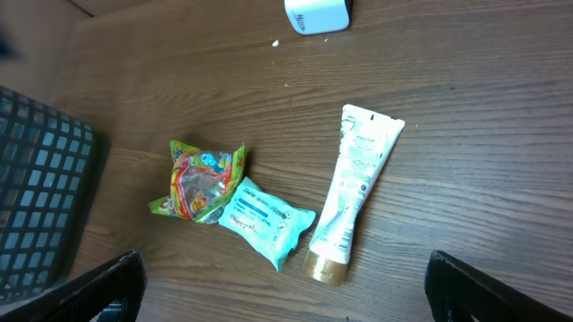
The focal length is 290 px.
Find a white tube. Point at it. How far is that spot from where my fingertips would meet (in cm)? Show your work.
Where the fingertips would meet: at (283, 266), depth ≈ 9.5 cm
White tube: at (371, 130), depth ≈ 35.4 cm
Forward = object depth - fingertip depth = 35.4 - 9.5 = 25.9 cm
Right of the fingertips ≈ 10.7 cm
Down from the fingertips ≈ -7.1 cm
Straight-line distance = √(forward² + right² + down²) = √(25.9² + 10.7² + (-7.1)²) = 28.9 cm
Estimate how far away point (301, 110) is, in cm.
43.3
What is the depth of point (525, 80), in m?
0.31
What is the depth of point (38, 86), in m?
0.82
